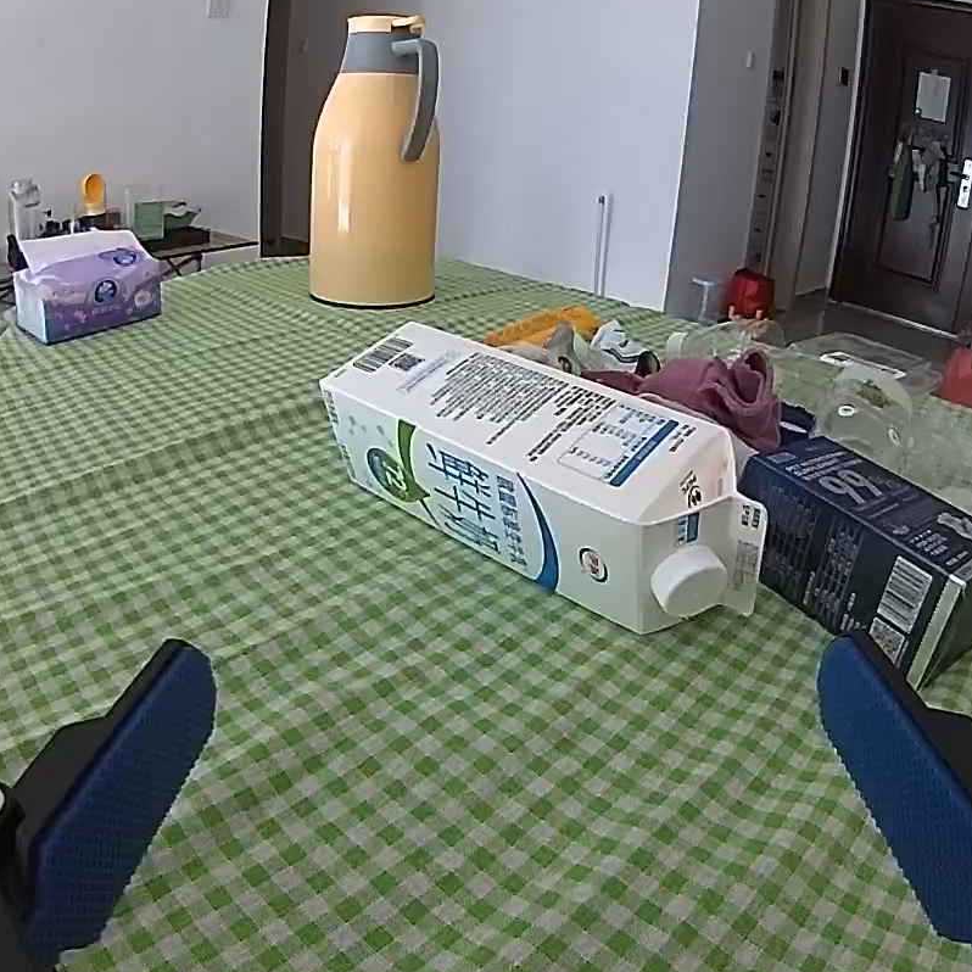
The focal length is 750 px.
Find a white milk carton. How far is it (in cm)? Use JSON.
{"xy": [542, 473], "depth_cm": 31.3}
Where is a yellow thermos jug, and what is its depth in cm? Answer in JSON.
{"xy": [369, 168], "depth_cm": 71.3}
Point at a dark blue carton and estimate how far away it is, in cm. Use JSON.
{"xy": [877, 552], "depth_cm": 29.8}
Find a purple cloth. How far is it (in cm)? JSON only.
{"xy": [719, 381], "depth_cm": 43.4}
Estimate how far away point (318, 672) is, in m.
0.28
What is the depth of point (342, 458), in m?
0.41
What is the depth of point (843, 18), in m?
3.86
